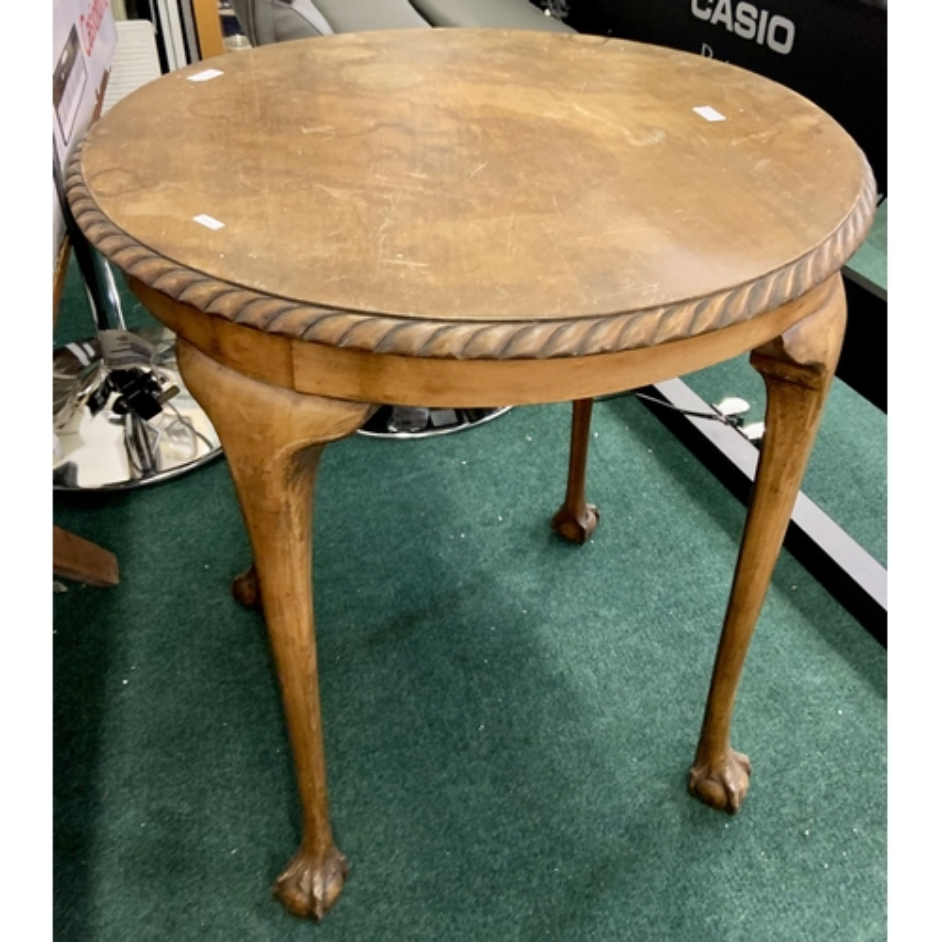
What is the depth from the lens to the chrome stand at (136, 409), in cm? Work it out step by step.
Opposite edges: (52, 442), (220, 442)
True size across the view ≈ 28.0 cm
Apparent size = 220 - 52 = 168 px
Focal length ≈ 880 px
Depth = focal length * true size / apparent size = 880 * 28.0 / 168 = 146.7 cm
